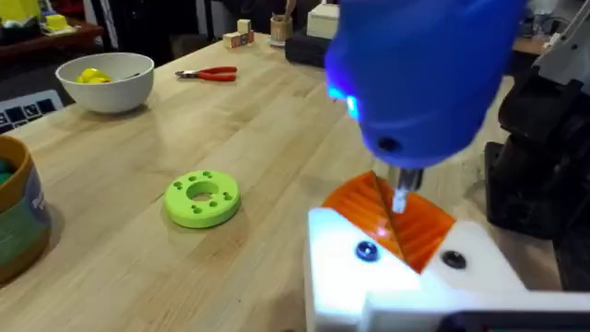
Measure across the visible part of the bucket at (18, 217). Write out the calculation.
Actual size ≈ 12.1 cm
Opposite edges: (26, 146), (26, 269)
Apparent size = 269 − 146 = 123 px
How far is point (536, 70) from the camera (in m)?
0.37
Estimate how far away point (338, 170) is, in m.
0.49
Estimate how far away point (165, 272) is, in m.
0.34
